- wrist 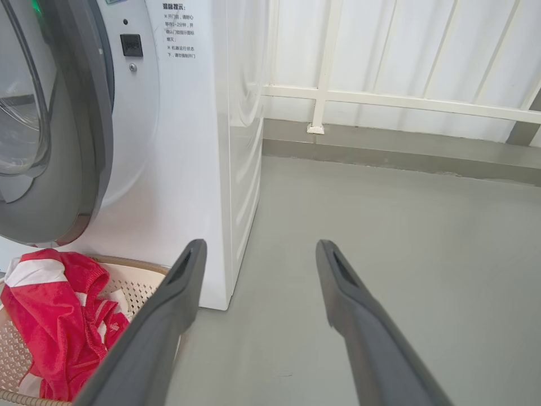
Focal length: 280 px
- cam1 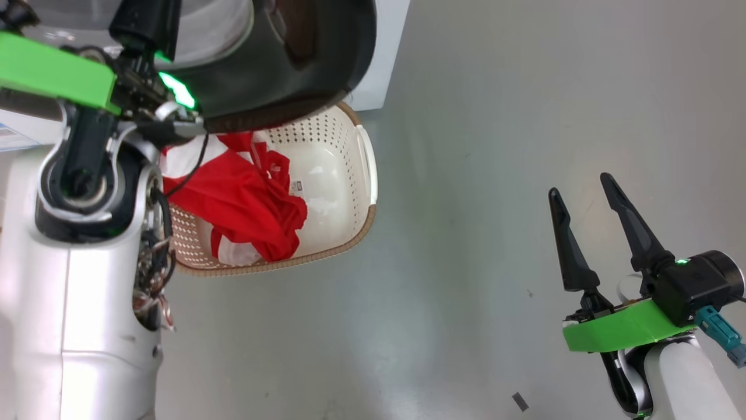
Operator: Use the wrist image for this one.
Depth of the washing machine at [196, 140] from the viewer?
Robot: 346 mm
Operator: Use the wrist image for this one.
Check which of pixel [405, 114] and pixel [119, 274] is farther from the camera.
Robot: pixel [405, 114]
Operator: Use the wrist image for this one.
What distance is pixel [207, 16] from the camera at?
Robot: 277 mm
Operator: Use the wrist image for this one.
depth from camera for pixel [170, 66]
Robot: 301 mm
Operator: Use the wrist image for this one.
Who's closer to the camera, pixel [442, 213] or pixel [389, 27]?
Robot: pixel [442, 213]
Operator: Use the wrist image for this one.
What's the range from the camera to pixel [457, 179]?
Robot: 1186 mm
